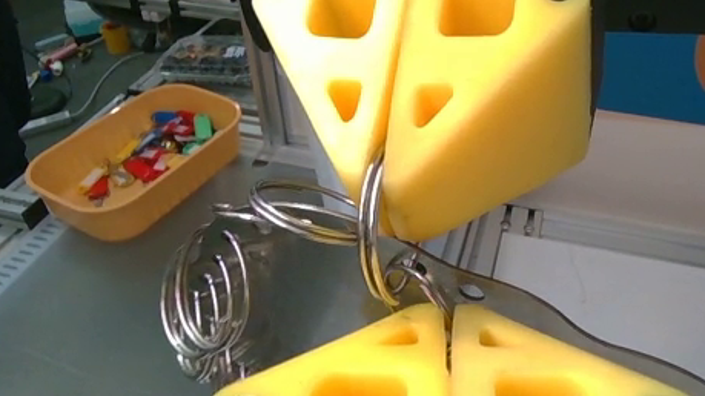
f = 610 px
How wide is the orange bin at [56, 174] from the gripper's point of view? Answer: About 24.9 cm
